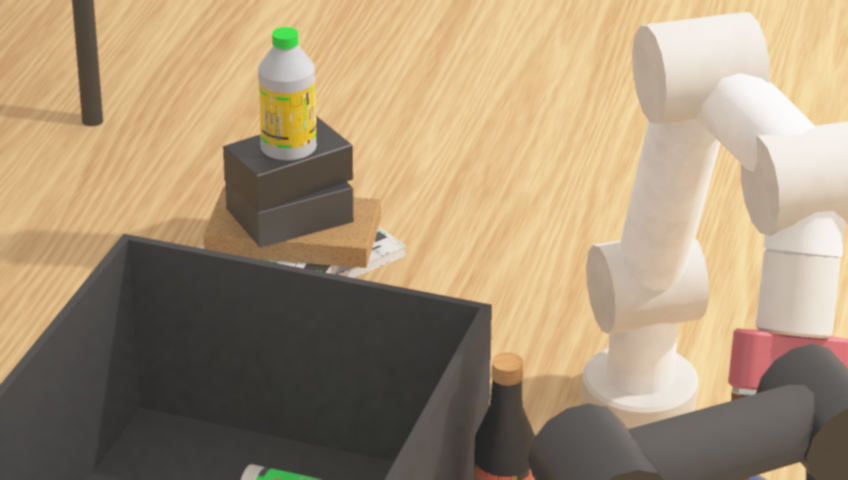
estimated 3D distance, the spot at (188, 358) to the bottle at (504, 426) (cm): 41
far object the box at (287, 176) vs the bottle at (504, 426): box
the spot at (201, 233) depth value (cm): 288
more distant of the spot at (497, 11) / the spot at (442, 479): spot at (497, 11)
the spot at (327, 455) depth (cm): 252
camera depth of the spot at (188, 358) (cm): 252
true distance the box at (287, 176) to the spot at (327, 455) (cm): 37
more distant of the spot at (547, 406) / the spot at (746, 115): spot at (547, 406)
